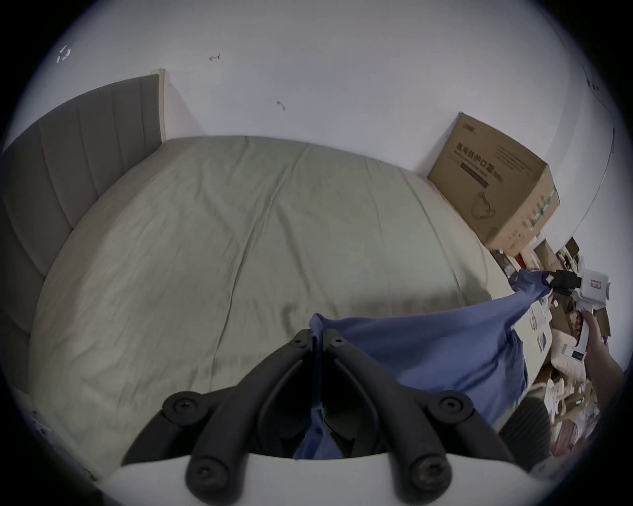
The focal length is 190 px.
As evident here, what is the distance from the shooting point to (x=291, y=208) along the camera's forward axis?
0.41 m

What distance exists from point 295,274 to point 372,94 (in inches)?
34.96

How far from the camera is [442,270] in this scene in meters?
0.41

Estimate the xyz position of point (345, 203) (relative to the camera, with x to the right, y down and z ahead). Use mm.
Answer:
(77, -133, 482)

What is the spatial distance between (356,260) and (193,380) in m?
0.33

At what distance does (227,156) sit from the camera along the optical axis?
542 millimetres

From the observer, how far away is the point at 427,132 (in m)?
0.78

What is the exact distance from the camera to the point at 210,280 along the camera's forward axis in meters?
0.26

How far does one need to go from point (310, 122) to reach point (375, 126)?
1.050ft

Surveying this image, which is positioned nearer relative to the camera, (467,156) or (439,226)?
(439,226)

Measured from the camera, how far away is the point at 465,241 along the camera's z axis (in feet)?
1.84

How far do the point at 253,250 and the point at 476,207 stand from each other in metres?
0.97

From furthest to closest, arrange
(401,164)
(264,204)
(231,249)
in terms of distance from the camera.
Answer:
(401,164), (264,204), (231,249)

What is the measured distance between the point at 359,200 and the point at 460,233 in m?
0.45

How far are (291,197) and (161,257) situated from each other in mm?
319

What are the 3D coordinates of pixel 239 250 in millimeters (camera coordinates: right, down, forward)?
(-133, -6, 306)

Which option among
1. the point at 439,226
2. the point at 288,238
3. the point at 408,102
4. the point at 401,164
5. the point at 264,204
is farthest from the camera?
the point at 401,164

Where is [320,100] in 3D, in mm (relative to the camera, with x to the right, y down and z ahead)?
(19, -686, 656)

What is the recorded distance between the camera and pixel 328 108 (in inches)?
27.03

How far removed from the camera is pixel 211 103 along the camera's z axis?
57.6cm

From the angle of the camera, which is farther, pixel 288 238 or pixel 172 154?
pixel 172 154

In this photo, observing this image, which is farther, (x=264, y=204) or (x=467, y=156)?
(x=467, y=156)

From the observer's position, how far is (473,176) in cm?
66.5
